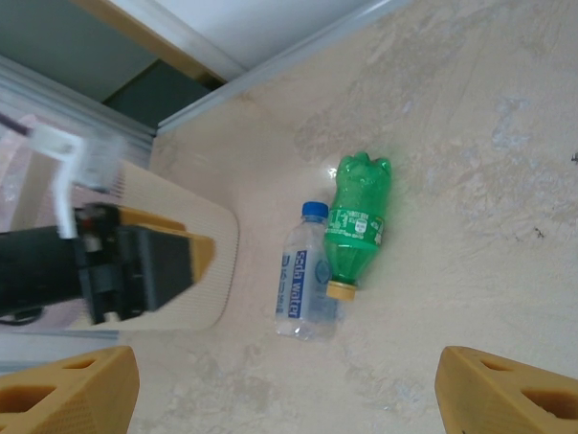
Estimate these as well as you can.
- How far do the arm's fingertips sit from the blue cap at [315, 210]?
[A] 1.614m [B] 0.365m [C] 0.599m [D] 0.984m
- B
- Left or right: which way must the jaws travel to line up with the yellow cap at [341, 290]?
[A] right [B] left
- A
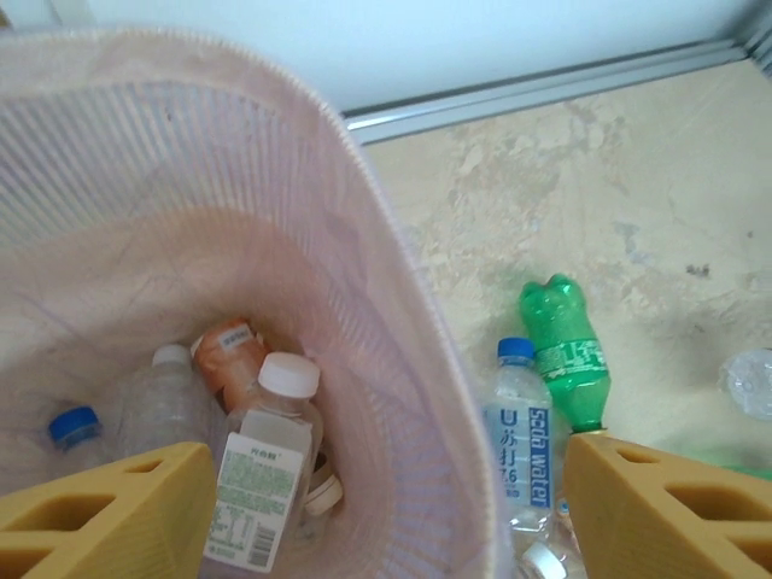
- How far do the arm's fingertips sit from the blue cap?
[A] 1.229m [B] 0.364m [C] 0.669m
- B
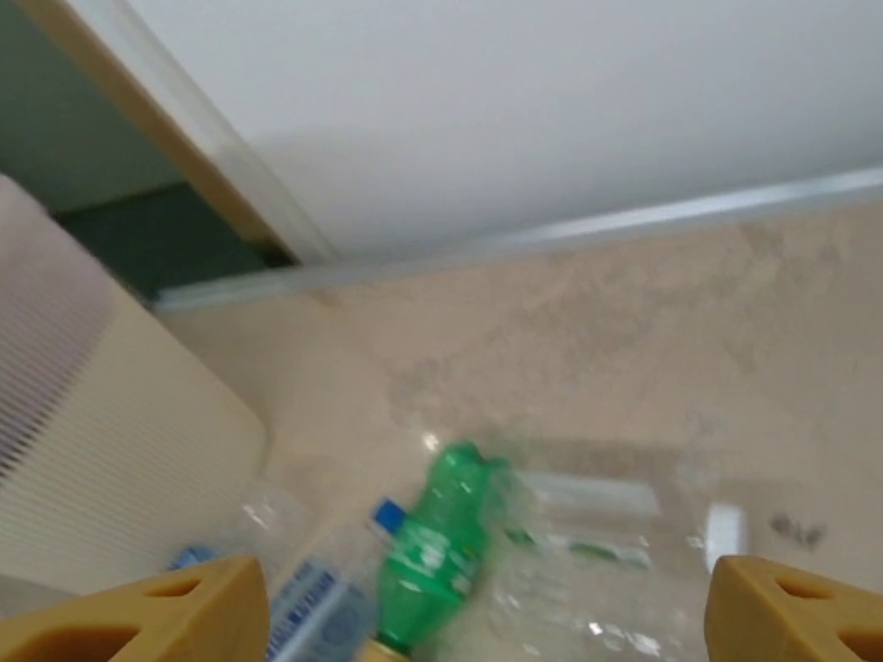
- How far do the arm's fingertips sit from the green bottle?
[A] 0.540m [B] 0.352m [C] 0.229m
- B
